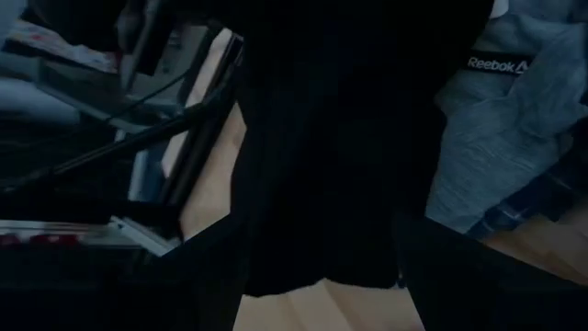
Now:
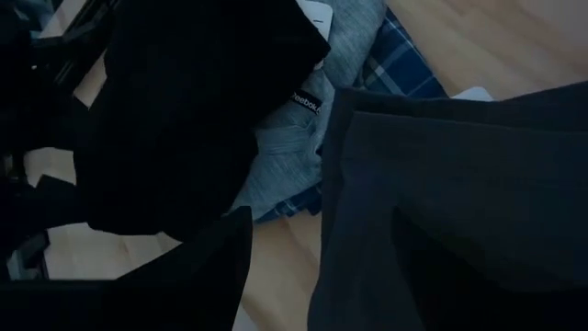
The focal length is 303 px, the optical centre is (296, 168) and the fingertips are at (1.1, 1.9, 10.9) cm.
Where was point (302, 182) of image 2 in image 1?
[527, 169]
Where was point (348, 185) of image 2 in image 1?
out of view
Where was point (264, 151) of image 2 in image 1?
[452, 141]
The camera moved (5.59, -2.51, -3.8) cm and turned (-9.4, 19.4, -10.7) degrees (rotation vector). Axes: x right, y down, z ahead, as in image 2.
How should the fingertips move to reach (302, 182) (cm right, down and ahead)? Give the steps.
In image 1: (527, 169)
Lens distortion: small
Corrected for the turn = (527, 169) rotated by (9.4, -19.4, 10.7) degrees = (396, 150)
Shift in x = 396 - 302 = 94 px
Pixels from centre = 396 - 296 = 100 px
Depth = (focal length * move right - pixels from centre * move ahead) / shift = (303 * 5.59 - 100 * (-3.8)) / 94 = (1693.77 - (-380)) / 94 = 2073.77 / 94 = 22.1 cm
Right of the camera = (x - centre x) * depth / focal length = (302 - 296) * 22.1 / 303 = 0.4 cm
Down from the camera = (y - centre y) * depth / focal length = (182 - 168) * 22.1 / 303 = 1.0 cm
Offset = (right, down, depth) - fingertips = (0.4, 1.0, 22.1) - (1.1, 1.9, 10.9) = (-0.7, -0.9, 11.2) cm
Is that point where the fingertips would close? no
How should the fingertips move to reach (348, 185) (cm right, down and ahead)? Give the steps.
In image 1: out of view, so can't triangulate
Depth ~ 16.2 cm
Right of the camera = (x - centre x) * depth / focal length = (348 - 296) * 16.2 / 303 = 2.8 cm
Down from the camera = (y - centre y) * depth / focal length = (185 - 168) * 16.2 / 303 = 0.9 cm
Offset = (right, down, depth) - fingertips = (2.8, 0.9, 16.2) - (1.1, 1.9, 10.9) = (1.7, -1.0, 5.3) cm
Is that point where the fingertips would close? no
